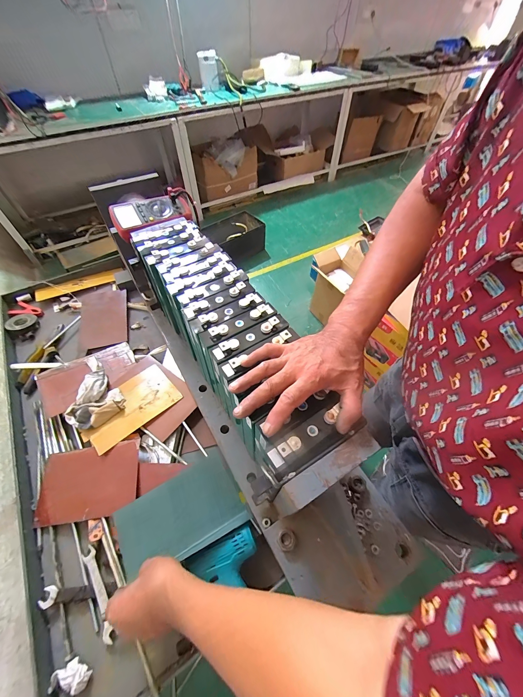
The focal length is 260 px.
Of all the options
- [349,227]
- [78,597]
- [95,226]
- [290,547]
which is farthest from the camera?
[349,227]

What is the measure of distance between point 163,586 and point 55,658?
1.015 feet

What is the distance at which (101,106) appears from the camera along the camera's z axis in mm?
1731

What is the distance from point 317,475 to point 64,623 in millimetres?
517

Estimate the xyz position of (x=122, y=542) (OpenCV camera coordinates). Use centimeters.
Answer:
(-22.7, 31.6, 42.8)

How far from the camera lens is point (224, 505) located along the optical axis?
48.8 centimetres

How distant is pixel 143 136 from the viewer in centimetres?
184.5

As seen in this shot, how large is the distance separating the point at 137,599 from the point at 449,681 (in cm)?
34.1

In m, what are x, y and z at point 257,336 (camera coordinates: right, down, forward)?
(-0.006, -0.020, 0.419)

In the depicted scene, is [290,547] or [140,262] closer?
[290,547]

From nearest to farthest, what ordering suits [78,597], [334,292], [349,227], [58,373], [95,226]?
[78,597] < [58,373] < [334,292] < [95,226] < [349,227]

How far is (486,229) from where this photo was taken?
195 mm

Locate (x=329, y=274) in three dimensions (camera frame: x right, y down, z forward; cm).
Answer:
(41.2, -44.8, 159.9)

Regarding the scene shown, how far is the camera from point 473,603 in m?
0.142

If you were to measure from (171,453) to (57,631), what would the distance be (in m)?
0.307

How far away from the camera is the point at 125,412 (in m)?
0.599

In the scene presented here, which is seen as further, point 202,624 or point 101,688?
point 101,688

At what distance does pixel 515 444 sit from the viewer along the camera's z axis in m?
0.150

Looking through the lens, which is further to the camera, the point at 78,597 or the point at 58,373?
the point at 58,373

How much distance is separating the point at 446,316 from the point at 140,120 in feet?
7.231

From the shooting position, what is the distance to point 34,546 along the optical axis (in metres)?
0.484

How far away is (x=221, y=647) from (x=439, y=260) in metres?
0.409

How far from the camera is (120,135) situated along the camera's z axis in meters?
1.719
